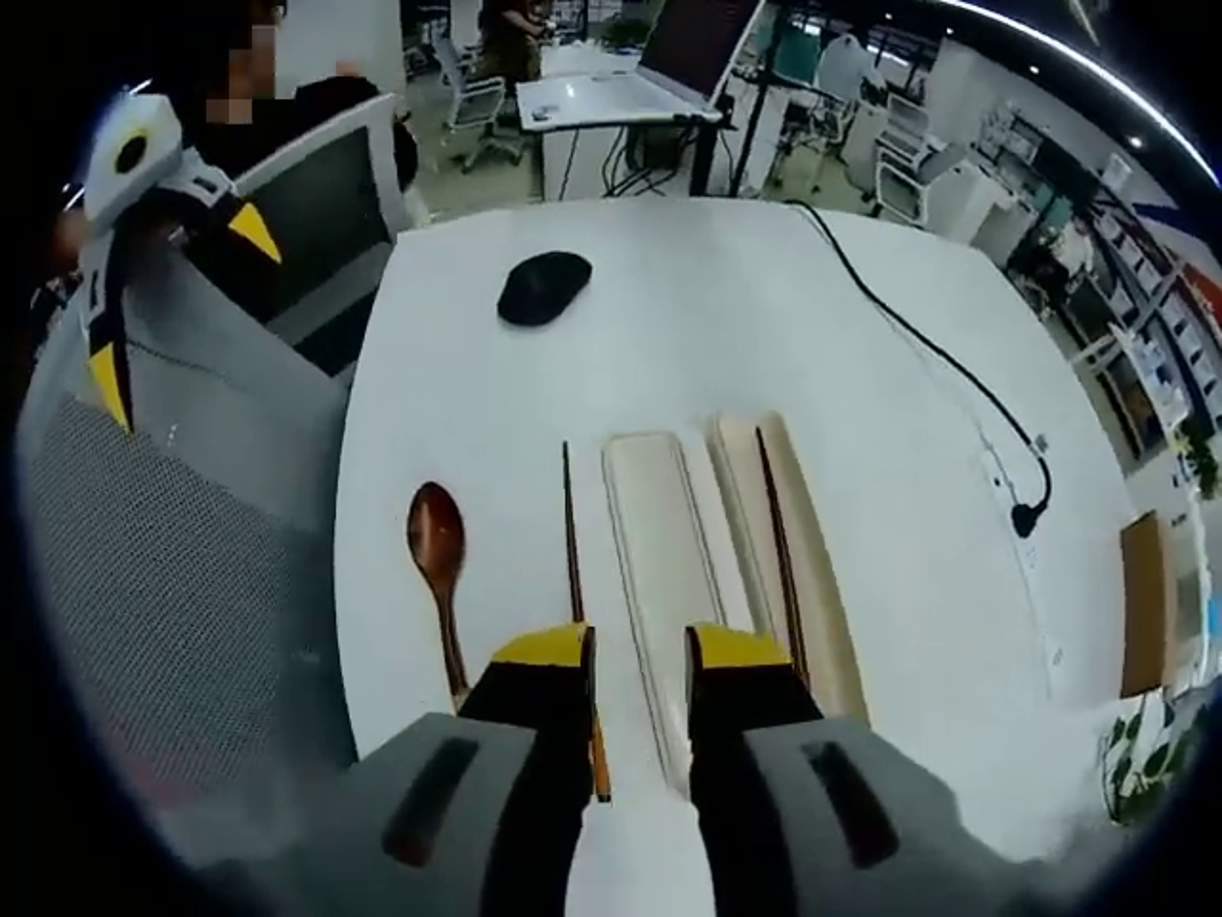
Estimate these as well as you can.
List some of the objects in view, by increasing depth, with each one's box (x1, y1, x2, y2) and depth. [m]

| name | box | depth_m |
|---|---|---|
| brown wooden chopstick | [563, 441, 611, 802] | 0.166 |
| brown wooden chopstick | [756, 428, 810, 692] | 0.213 |
| brown wooden spoon | [407, 481, 470, 709] | 0.221 |
| black computer mouse | [498, 252, 592, 327] | 0.322 |
| white desk | [334, 197, 1132, 915] | 0.324 |
| white desk | [540, 44, 789, 201] | 1.684 |

